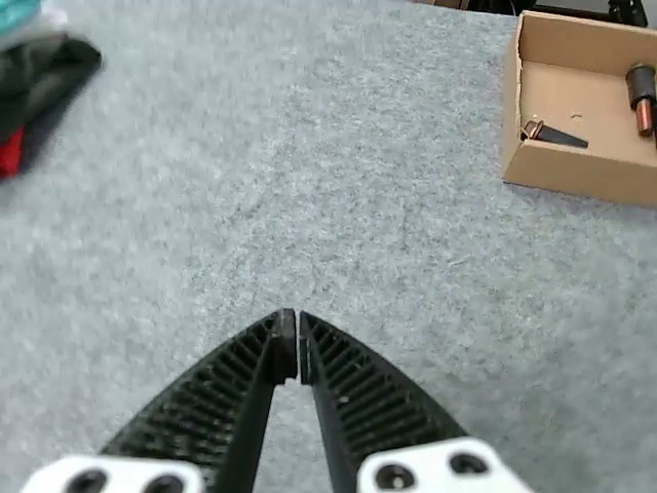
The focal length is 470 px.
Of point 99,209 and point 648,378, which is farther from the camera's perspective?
point 99,209

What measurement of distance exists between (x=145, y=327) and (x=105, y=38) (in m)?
0.35

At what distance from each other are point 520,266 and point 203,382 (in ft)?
0.80

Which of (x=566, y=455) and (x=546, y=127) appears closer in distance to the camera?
(x=566, y=455)

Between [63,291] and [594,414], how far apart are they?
334 mm

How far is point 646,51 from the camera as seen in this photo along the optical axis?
0.34 metres

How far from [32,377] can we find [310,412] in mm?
178

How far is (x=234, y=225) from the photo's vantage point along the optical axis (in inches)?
13.20

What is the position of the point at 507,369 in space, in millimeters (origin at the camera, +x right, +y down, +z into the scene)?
(107, 71, 258)

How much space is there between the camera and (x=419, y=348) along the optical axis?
270 millimetres

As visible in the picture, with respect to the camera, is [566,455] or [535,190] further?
[535,190]

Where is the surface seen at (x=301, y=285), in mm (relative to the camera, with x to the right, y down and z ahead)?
(-8, 29, 301)

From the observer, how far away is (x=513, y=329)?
10.61 inches

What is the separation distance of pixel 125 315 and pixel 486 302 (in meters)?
0.23

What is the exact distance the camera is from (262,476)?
244 mm

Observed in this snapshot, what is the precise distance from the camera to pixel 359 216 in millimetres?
325

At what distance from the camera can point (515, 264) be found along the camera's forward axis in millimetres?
292

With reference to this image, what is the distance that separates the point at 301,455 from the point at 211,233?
0.16 meters

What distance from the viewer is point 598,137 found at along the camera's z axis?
334 mm

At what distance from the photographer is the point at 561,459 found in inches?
9.09

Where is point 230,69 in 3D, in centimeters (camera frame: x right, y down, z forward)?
(-7.7, -15.8, 43.3)
